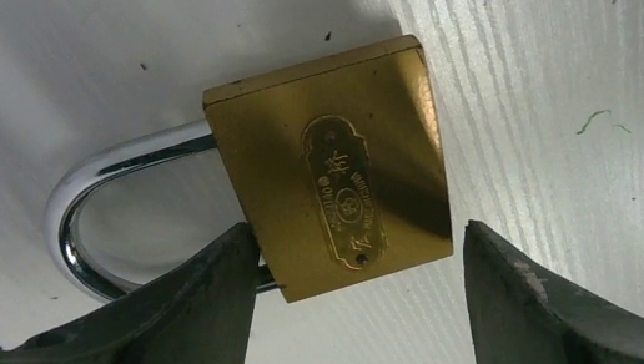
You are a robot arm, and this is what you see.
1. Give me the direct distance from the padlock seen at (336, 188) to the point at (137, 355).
6.7cm
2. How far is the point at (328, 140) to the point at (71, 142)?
6.1cm
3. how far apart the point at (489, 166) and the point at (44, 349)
11.9cm
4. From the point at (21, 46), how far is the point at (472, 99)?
10.5cm
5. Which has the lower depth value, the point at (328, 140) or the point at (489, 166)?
the point at (328, 140)
